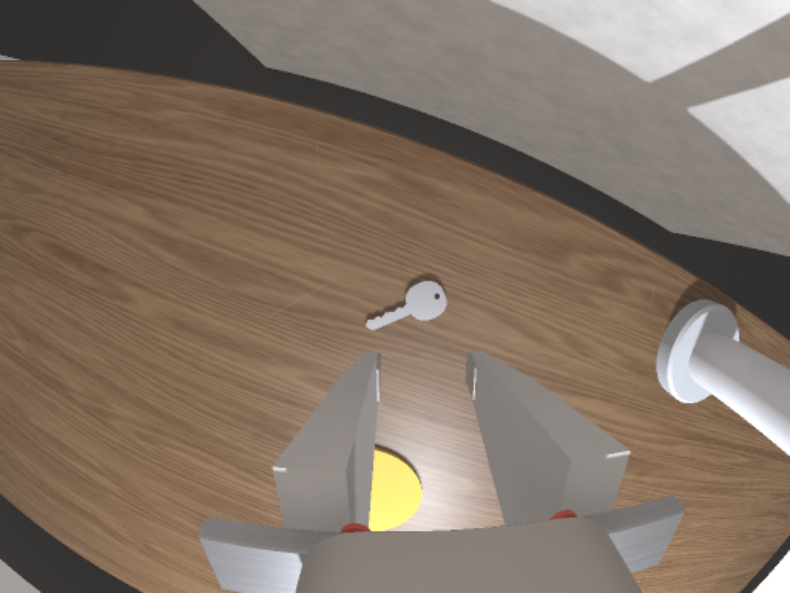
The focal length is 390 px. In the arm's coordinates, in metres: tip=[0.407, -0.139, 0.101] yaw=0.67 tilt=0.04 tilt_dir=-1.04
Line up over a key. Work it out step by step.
Key: at (415, 304)
Spot straight below the gripper: (415, 303)
Gap right in the image ≈ 0.001 m
Gap up in the image ≈ -0.001 m
Image right, in the arm's axes = (cos(yaw), sin(yaw)) = (cos(0.67), sin(0.67)) = (0.784, 0.621)
Image up, in the arm's axes = (-sin(yaw), cos(yaw)) = (-0.621, 0.784)
Move = gap right × image right + gap up × image up = 0.001 × (0.784, 0.621) + (-0.001) × (-0.621, 0.784) = (0.001, 0.000) m
Target = tip + move = (0.407, -0.139) + (0.001, 0.000) = (0.408, -0.139) m
Distance to move = √(0.001² + 0.000²) = 0.001 m
Lined up already (within 0.02 m)? 0.001 < 0.02, so yes
